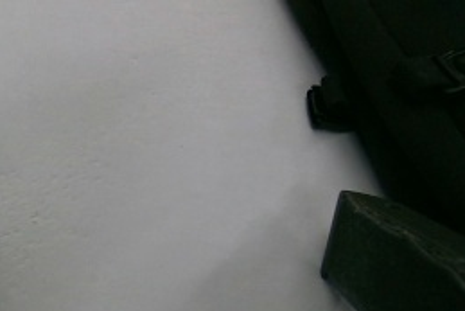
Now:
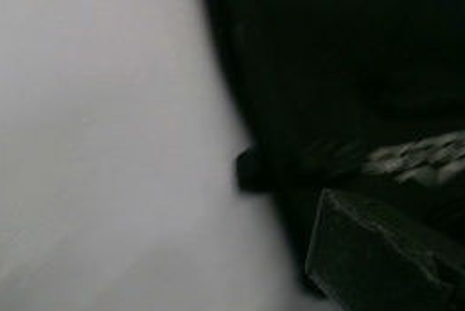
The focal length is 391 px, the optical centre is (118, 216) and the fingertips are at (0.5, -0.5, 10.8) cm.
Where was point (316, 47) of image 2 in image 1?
out of view
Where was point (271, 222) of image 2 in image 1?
[358, 161]
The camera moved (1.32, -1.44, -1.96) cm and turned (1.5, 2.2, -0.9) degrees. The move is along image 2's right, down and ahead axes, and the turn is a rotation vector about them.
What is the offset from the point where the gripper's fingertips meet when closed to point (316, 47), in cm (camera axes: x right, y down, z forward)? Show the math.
Same point in image 1: out of view, so can't triangulate
Depth by eye ≈ 17.3 cm
Right of the camera = (x − centre x) × depth ÷ focal length = (316 − 118) × 17.3 ÷ 391 = 8.8 cm
Down from the camera = (y − centre y) × depth ÷ focal length = (47 − 216) × 17.3 ÷ 391 = -7.5 cm
From the fingertips = (right, down, depth) − fingertips = (8.8, -7.5, 17.3) − (0.5, -0.5, 10.8) = (8.3, -7.0, 6.5) cm
Between the fingers? no
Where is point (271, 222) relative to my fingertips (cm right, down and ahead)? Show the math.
Same point in image 1: (358, 161)
Lens distortion: small
With the camera's turn undone = (358, 161) rotated by (-1.5, -2.2, 0.9) degrees = (338, 176)
Shift in x = 338 − 271 = 67 px
Pixels from centre = 338 − 118 = 220 px
Depth = (focal length × move right − pixels from centre × move ahead) ÷ shift = (391 × 1.32 − 220 × (-1.96)) ÷ 67 = (516.12 − (-431.2)) ÷ 67 = 947.32 ÷ 67 = 14.1 cm
Right of the camera = (x − centre x) × depth ÷ focal length = (271 − 118) × 14.1 ÷ 391 = 5.5 cm
Down from the camera = (y − centre y) × depth ÷ focal length = (222 − 216) × 14.1 ÷ 391 = 0.2 cm
From the fingertips = (right, down, depth) − fingertips = (5.5, 0.2, 14.1) − (0.5, -0.5, 10.8) = (5.0, 0.7, 3.3) cm
Between the fingers? no
